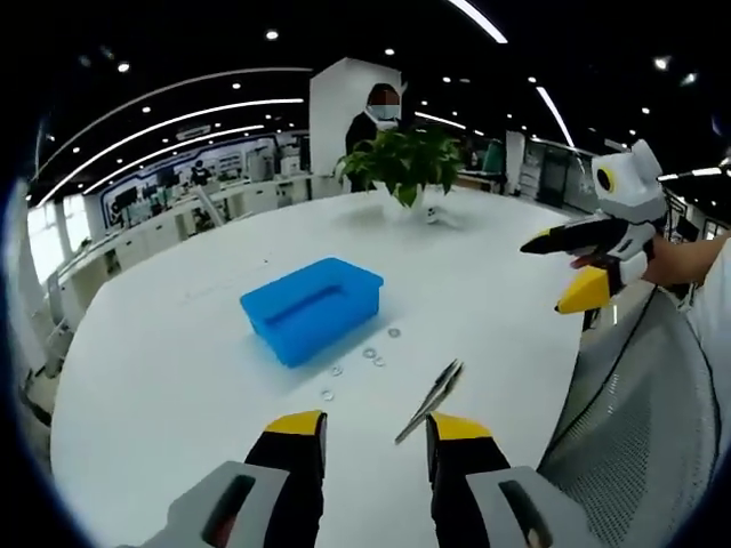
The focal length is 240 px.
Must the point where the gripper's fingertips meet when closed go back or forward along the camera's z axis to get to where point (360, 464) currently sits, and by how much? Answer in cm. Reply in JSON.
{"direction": "forward", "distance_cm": 5.5}

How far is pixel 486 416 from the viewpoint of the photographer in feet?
0.668

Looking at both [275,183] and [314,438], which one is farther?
[275,183]

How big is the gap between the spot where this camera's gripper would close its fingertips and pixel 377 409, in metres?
0.116

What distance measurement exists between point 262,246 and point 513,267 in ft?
2.071

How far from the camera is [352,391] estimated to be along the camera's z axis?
0.237 m

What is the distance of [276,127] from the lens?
12.502 feet

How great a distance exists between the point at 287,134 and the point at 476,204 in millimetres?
4865

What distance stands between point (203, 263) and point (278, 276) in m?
0.289

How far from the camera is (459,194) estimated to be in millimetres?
1257

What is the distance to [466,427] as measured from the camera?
0.279 feet

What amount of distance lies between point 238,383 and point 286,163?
3.446 meters

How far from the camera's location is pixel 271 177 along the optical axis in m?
2.710

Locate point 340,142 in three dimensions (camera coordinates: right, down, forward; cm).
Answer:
(-45.9, -192.1, 254.1)

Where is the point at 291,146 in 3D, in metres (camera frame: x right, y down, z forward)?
(-1.839, -3.201, 4.205)

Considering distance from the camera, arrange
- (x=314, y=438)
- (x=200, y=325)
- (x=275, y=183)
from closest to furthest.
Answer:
(x=314, y=438), (x=200, y=325), (x=275, y=183)

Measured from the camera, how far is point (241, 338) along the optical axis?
29.8 centimetres

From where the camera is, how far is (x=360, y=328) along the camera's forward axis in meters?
0.321

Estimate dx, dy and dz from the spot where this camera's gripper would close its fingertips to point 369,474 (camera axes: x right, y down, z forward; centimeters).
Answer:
(-1.0, 9.1, 4.7)

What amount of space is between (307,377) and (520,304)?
34.9 centimetres

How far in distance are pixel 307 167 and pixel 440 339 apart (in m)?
3.871

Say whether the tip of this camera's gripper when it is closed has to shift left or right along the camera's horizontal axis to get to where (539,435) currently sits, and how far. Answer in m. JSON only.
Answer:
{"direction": "right", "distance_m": 0.160}

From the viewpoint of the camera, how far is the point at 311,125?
8.985 ft

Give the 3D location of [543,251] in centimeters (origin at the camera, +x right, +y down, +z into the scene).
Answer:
(20.1, -5.4, 24.0)

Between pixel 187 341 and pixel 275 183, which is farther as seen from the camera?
pixel 275 183

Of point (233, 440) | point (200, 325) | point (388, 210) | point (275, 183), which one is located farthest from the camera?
point (275, 183)

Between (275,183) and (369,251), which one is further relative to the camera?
(275,183)
